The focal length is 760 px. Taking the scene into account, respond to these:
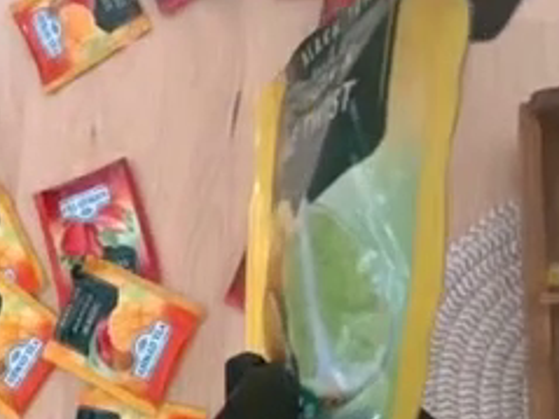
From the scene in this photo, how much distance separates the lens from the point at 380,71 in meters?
0.088

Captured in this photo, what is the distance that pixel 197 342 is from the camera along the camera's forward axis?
407 millimetres

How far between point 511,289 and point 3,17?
34.7cm

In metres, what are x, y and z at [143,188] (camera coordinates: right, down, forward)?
(-0.078, -0.012, 0.434)

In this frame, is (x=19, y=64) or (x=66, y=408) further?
(x=19, y=64)

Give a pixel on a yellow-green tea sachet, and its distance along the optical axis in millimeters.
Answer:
(354,209), 87 millimeters

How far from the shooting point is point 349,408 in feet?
0.263

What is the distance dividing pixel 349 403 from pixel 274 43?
36.6 cm

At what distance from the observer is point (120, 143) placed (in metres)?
0.444

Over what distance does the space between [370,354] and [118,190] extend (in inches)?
14.55

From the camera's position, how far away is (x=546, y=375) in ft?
1.024

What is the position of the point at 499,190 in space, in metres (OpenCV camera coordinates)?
(0.106, -0.008, 0.383)

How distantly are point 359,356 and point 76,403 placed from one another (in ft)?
1.225

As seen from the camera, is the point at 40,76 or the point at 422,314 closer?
the point at 422,314

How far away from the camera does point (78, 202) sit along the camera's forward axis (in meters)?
0.440

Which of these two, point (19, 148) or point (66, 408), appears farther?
point (19, 148)

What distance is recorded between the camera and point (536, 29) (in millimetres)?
394

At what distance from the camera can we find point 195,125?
43.3 cm
